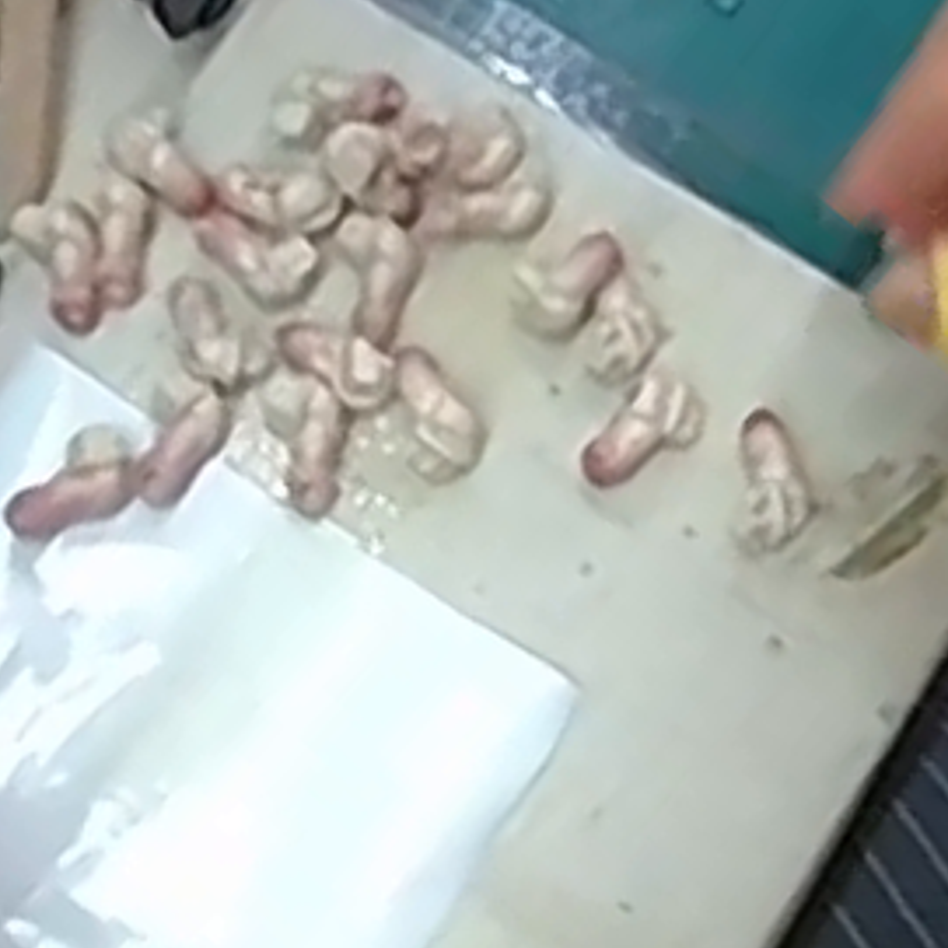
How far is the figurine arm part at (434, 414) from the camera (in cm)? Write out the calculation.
Edges: (410, 345), (457, 478)
True size ≈ 2.1 cm
Size in the image = √((457 − 410)² + (478 − 345)²) = 141 px
Focal length ≈ 2000 px
Distance from the camera = focal length × true size / size in the image = 2000 × 2.1 / 141 = 29.8 cm
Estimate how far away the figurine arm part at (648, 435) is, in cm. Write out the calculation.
Edges: (683, 379), (595, 488)
True size ≈ 2.1 cm
Size in the image = √((683 − 595)² + (488 − 379)²) = 140 px
Distance from the camera = focal length × true size / size in the image = 2000 × 2.1 / 140 = 30.0 cm
